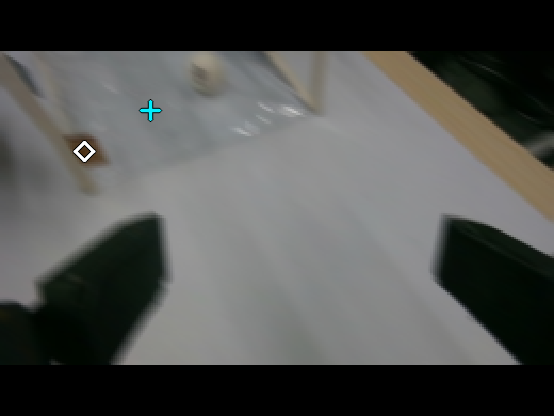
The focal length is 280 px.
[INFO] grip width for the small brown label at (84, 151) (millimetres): 18
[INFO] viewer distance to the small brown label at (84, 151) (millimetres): 216
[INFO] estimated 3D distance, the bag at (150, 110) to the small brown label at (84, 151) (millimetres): 106
